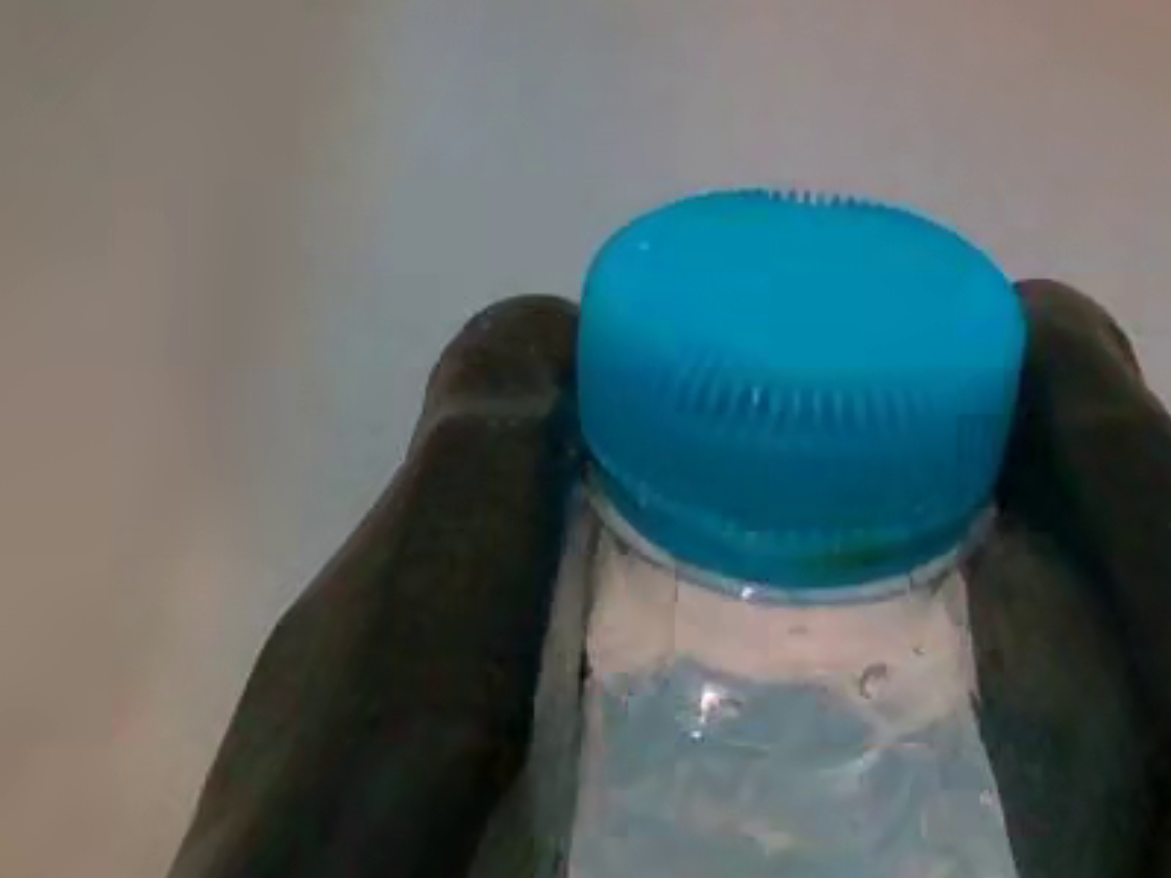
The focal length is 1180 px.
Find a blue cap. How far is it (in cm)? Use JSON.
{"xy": [799, 389], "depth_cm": 7.0}
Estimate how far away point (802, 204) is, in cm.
8.6
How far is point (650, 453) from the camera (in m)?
0.073
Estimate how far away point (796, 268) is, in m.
0.078
